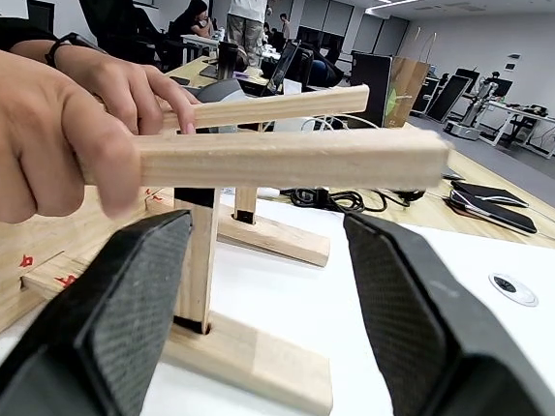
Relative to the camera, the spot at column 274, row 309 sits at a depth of 0.282 metres.
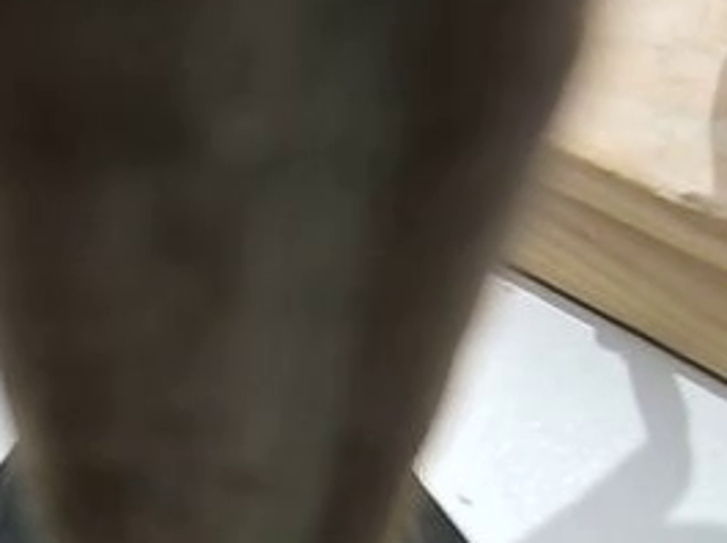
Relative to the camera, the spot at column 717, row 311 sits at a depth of 0.141 metres.
